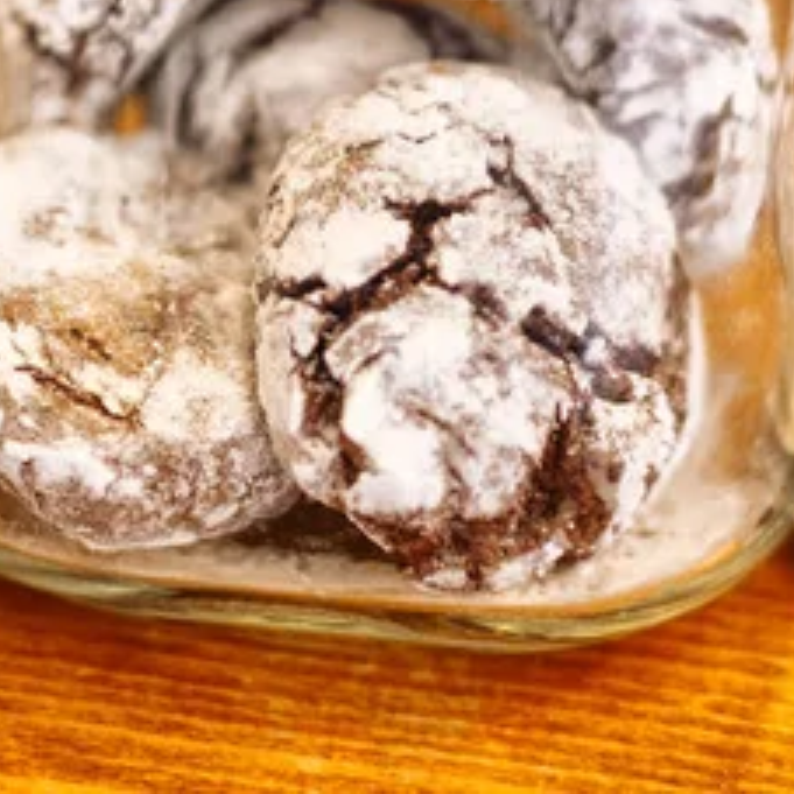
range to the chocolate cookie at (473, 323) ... 36.3 cm
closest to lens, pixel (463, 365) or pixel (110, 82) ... pixel (463, 365)
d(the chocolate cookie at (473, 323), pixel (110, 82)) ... 7.9 cm
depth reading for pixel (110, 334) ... 38.6 cm
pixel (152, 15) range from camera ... 42.0 cm
